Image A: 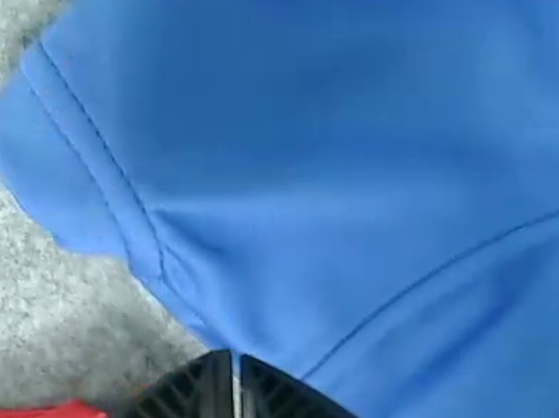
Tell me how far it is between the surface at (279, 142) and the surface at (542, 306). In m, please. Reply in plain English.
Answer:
The direct distance between the surface at (279, 142) and the surface at (542, 306) works out to 0.092 m.
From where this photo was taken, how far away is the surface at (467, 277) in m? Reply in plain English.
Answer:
The surface at (467, 277) appears at a camera distance of 0.188 m.
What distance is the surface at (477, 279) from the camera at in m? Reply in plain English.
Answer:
Relative to the camera, the surface at (477, 279) sits at a depth of 0.189 m.
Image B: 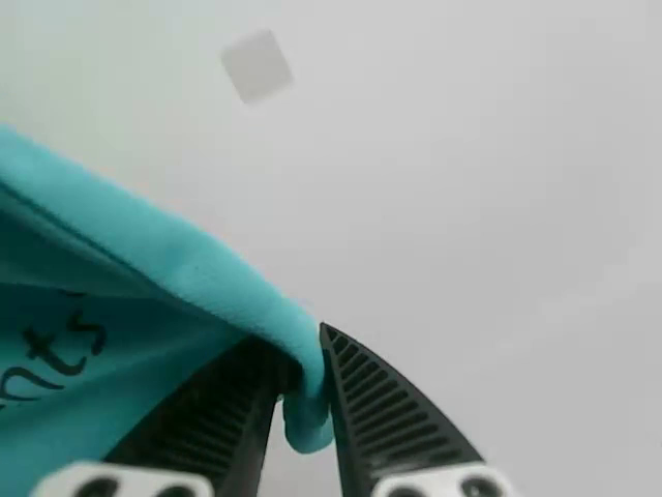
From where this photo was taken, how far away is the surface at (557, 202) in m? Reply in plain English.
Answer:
In camera coordinates, the surface at (557, 202) has a depth of 0.524 m.
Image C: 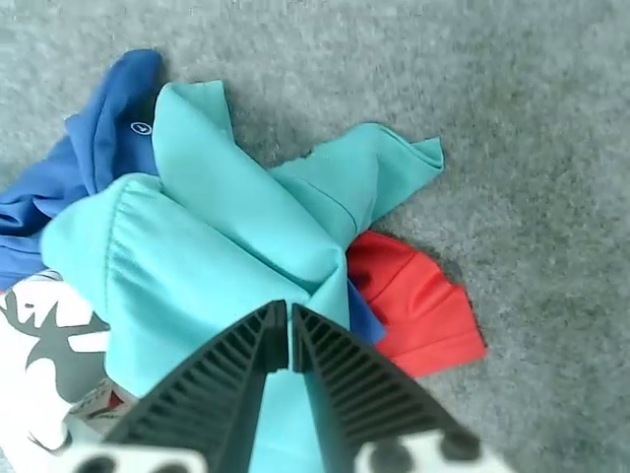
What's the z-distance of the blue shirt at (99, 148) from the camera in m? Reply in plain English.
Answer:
From where the picture was taken, the blue shirt at (99, 148) is about 0.237 m away.
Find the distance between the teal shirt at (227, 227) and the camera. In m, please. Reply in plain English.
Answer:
From the viewpoint of this photo, the teal shirt at (227, 227) is 0.182 m away.
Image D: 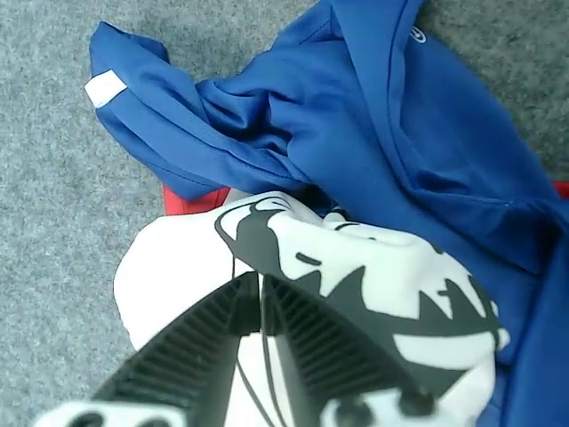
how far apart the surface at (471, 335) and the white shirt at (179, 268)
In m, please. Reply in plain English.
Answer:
The distance of the surface at (471, 335) from the white shirt at (179, 268) is about 0.113 m.
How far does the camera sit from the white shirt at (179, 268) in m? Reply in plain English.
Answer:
The image puts the white shirt at (179, 268) at a depth of 0.170 m.
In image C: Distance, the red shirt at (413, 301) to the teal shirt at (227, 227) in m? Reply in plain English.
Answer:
The straight-line distance between the red shirt at (413, 301) and the teal shirt at (227, 227) is 0.119 m.
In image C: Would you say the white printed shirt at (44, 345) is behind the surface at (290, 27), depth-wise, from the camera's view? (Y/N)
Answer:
N.
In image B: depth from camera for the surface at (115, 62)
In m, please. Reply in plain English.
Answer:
The distance between the lens and the surface at (115, 62) is 0.536 m.
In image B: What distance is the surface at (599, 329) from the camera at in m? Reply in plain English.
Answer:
The range from the camera to the surface at (599, 329) is 0.530 m.
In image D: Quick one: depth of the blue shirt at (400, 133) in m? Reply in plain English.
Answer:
The blue shirt at (400, 133) lies at roughly 0.151 m from the camera.
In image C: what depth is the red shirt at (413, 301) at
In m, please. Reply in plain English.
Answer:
The red shirt at (413, 301) lies at roughly 0.247 m from the camera.
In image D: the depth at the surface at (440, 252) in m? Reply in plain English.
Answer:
The distance from the camera to the surface at (440, 252) is 0.132 m.
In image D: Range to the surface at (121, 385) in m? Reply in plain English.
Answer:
The depth of the surface at (121, 385) is 0.082 m.
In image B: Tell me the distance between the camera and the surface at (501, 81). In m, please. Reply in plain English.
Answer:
The distance from the camera to the surface at (501, 81) is 0.524 m.
